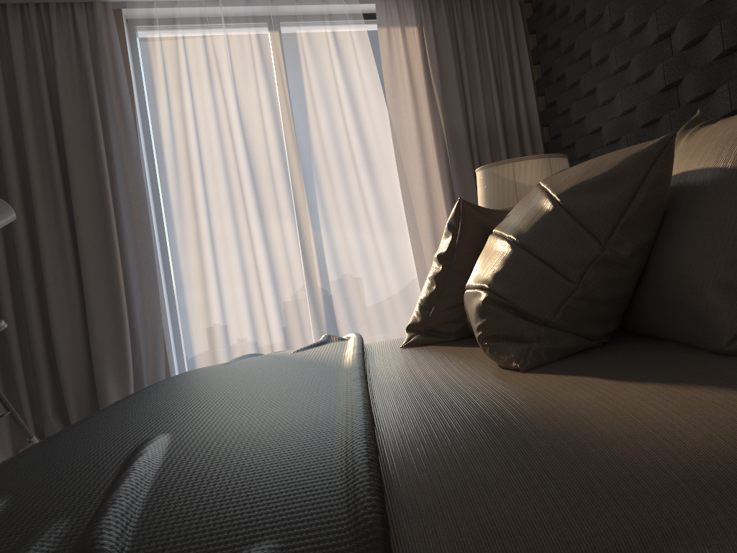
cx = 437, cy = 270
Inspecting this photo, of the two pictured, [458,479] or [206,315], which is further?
[206,315]

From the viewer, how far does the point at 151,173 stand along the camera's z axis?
11.6ft

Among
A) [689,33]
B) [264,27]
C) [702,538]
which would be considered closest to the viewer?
[702,538]

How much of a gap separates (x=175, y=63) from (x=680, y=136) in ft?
10.1

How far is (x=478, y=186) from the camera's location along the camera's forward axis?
2.92 meters

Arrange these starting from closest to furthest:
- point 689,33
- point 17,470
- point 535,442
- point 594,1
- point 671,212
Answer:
point 535,442
point 17,470
point 671,212
point 689,33
point 594,1

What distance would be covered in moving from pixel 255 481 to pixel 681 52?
7.43 ft

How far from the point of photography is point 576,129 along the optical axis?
3.55m

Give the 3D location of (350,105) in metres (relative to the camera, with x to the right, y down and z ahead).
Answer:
(-0.54, -1.02, 3.91)

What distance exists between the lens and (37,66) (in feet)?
11.0

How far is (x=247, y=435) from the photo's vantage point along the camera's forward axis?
895 millimetres

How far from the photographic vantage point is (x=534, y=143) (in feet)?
13.6

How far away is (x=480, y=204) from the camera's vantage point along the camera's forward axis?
115 inches

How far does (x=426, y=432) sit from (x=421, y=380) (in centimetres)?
36

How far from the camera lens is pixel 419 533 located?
63 centimetres

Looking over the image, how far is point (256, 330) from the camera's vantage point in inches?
144

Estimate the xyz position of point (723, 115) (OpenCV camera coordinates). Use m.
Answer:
(0.98, -0.53, 2.16)

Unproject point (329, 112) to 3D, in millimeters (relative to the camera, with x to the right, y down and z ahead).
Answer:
(-654, -954, 3837)

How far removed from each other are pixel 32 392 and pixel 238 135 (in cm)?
177

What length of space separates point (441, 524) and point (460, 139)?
139 inches

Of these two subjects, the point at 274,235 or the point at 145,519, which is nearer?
the point at 145,519

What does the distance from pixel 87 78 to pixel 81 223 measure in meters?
0.79

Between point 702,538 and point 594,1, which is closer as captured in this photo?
point 702,538
